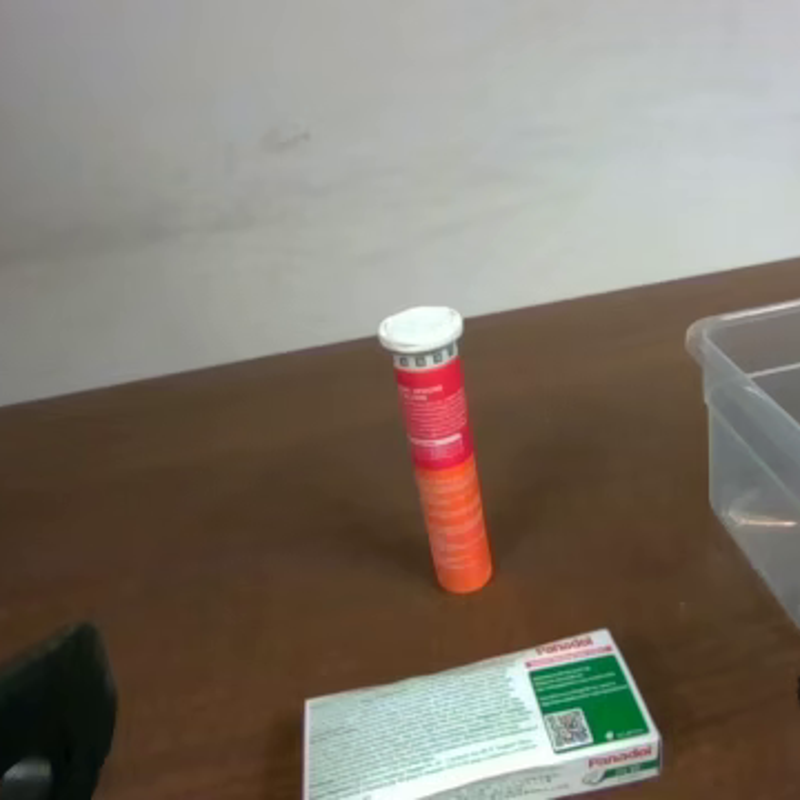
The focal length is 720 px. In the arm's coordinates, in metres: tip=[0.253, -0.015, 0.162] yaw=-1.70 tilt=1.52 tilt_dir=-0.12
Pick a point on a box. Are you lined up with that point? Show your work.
Box: at (467, 765)
Going straight down, the gripper lands: below the image
Offset right in the image ≈ -0.019 m
Offset up in the image ≈ 0.083 m
Image right, in the arm's axes = (cos(yaw), sin(yaw)) = (cos(-1.70), sin(-1.70)) = (-0.129, -0.992)
Image up, in the arm's axes = (-sin(yaw), cos(yaw)) = (0.992, -0.129)
Move = offset right × image right + offset up × image up = -0.019 × (-0.129, -0.992) + 0.083 × (0.992, -0.129) = (0.085, 0.008) m
Goal = tip + move = (0.253, -0.015) + (0.085, 0.008) = (0.338, -0.007) m
Length of the move = √(0.085² + 0.008²) = 0.085 m
Lined up (within 0.02 m)? 0.085 ≥ 0.02, so no
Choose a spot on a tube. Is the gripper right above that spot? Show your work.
Tube: at (445, 465)
Going straight down, the gripper lands: below the image
Offset right in the image ≈ -0.023 m
Offset up in the image ≈ 0.192 m
Image right, in the arm's axes = (cos(yaw), sin(yaw)) = (cos(-1.70), sin(-1.70)) = (-0.129, -0.992)
Image up, in the arm's axes = (-sin(yaw), cos(yaw)) = (0.992, -0.129)
Move = offset right × image right + offset up × image up = -0.023 × (-0.129, -0.992) + 0.192 × (0.992, -0.129) = (0.193, -0.002) m
Goal = tip + move = (0.253, -0.015) + (0.193, -0.002) = (0.446, -0.017) m
Length of the move = √(0.193² + (-0.002)²) = 0.193 m
Lined up (within 0.02 m)? 0.193 ≥ 0.02, so no
